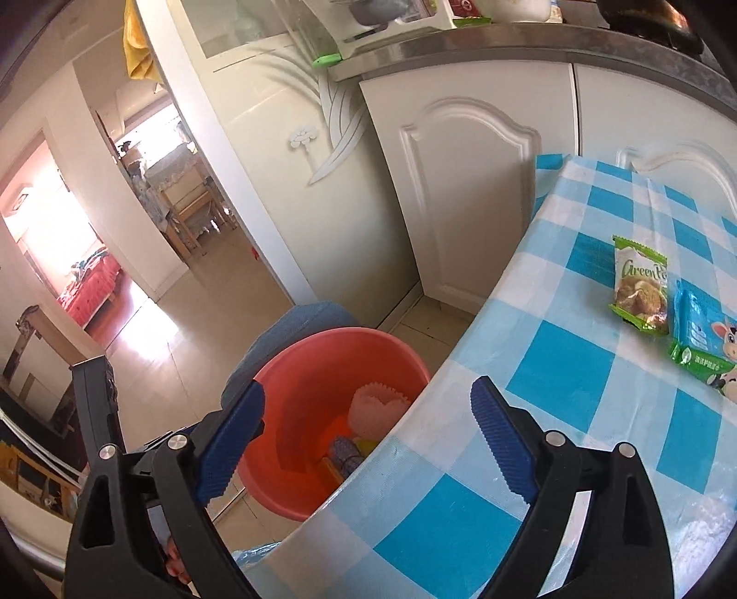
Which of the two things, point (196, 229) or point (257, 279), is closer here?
point (257, 279)

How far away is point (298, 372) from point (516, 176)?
44.7 centimetres

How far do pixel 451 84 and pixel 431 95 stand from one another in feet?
0.151

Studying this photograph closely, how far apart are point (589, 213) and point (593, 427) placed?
0.209 metres

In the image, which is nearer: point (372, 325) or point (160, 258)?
point (372, 325)

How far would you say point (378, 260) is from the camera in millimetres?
793

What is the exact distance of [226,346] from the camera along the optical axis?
1196 mm

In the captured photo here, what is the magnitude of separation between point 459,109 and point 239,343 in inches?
47.26

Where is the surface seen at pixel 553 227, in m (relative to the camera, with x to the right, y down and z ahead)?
(0.162, -0.069, 0.208)

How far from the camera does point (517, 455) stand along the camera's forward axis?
0.069 m

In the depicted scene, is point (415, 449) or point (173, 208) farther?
point (173, 208)

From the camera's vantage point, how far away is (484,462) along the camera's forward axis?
0.118 meters

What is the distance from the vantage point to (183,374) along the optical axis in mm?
1160

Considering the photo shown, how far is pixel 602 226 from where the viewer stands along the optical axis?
0.190 metres

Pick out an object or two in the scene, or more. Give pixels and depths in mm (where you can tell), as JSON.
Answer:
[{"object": "green snack packet", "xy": [640, 284]}, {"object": "blue-green cow packet", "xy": [705, 343]}, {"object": "checked tablecloth", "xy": [576, 369], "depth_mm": 129}, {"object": "bucket", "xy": [318, 360], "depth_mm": 340}]

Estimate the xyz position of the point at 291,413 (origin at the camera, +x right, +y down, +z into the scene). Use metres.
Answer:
(-0.104, 0.143, 0.346)

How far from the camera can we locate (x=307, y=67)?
0.421 metres

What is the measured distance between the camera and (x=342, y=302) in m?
0.752
